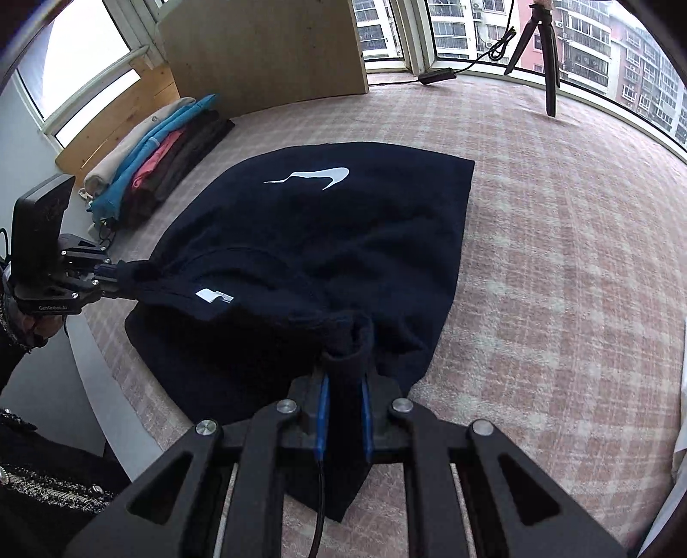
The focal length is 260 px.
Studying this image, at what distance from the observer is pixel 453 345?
15.1 centimetres

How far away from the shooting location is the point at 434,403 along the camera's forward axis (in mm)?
138

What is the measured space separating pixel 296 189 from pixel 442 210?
118mm

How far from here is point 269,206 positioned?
20.7 cm

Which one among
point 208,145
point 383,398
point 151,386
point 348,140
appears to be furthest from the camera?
point 208,145

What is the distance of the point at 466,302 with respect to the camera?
0.162m

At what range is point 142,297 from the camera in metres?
0.173

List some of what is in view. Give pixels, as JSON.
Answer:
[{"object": "black tripod", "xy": [545, 56]}, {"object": "wooden board", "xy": [261, 47]}]

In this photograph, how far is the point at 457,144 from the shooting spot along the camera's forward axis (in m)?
0.244

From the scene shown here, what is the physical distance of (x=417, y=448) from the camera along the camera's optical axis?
0.063 meters

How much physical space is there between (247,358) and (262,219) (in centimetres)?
11.1

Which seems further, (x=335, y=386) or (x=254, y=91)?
(x=254, y=91)

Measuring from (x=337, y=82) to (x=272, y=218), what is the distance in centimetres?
36.6

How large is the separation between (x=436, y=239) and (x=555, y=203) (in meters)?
0.141

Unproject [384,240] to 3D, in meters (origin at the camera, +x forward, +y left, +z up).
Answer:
(0.170, -0.027, 0.031)

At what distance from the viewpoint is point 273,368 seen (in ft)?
0.501

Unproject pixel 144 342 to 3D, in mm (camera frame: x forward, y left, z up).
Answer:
(190, 184, -52)

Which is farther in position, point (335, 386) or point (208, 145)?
point (208, 145)
